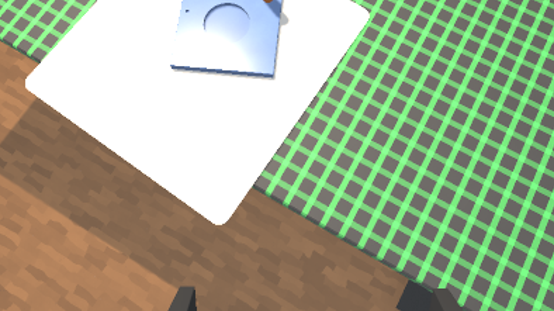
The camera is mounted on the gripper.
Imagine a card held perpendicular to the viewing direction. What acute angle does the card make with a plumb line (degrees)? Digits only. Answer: 77
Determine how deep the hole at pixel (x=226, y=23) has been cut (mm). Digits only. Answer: 5
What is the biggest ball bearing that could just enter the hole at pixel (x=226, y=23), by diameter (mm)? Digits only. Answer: 53
